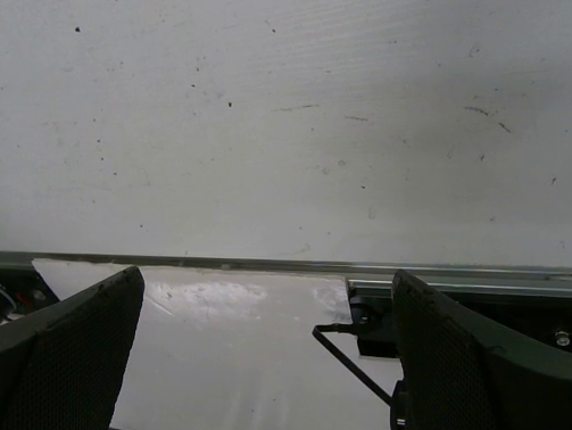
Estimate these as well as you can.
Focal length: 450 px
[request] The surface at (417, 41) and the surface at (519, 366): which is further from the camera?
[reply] surface at (417, 41)
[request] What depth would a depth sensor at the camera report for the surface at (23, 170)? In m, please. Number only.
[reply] 0.462
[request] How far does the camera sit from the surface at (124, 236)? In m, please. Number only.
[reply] 0.483
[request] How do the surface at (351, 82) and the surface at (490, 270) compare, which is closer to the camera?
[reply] surface at (351, 82)
